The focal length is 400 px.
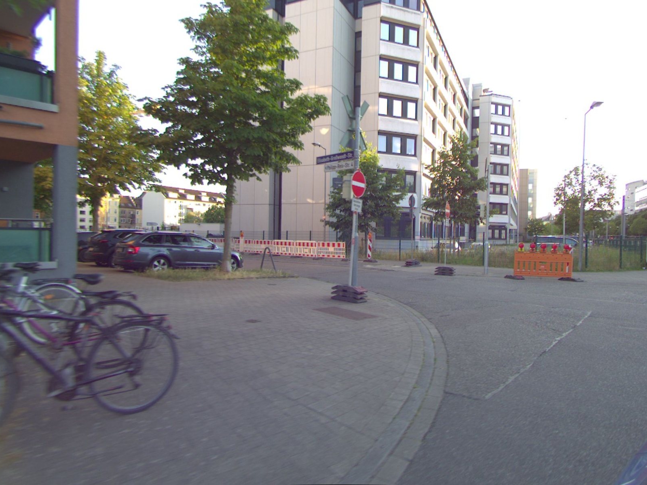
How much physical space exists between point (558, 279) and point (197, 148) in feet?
44.4

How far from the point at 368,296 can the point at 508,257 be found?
13.5 metres

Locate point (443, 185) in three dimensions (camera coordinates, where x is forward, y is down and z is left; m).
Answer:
(23.24, -3.20, -7.06)

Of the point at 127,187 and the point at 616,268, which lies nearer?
the point at 616,268

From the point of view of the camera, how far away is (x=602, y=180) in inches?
805

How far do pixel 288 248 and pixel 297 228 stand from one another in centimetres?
793

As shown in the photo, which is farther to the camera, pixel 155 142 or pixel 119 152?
pixel 119 152

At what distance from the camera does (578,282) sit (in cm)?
1340

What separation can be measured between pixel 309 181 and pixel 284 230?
4.73m

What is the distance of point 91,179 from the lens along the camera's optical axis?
20.7 metres

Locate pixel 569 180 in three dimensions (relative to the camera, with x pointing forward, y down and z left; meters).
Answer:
(21.27, -3.25, -13.42)

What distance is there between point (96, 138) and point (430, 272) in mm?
17328

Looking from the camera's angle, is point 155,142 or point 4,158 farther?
point 155,142

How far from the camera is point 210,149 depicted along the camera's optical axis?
12.9 metres

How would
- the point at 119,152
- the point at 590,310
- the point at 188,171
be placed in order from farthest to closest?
the point at 119,152
the point at 188,171
the point at 590,310

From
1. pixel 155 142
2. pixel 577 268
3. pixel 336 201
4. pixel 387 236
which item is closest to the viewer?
pixel 155 142

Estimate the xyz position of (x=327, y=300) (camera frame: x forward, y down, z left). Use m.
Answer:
(8.90, 1.25, -0.09)

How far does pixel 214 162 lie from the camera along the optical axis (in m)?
12.5

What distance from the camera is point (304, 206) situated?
34398 mm

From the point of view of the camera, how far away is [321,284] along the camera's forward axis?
39.2 ft

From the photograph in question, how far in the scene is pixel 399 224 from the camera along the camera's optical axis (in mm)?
35370

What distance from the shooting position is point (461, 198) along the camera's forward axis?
76.7 feet

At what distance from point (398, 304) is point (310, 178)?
85.7 ft
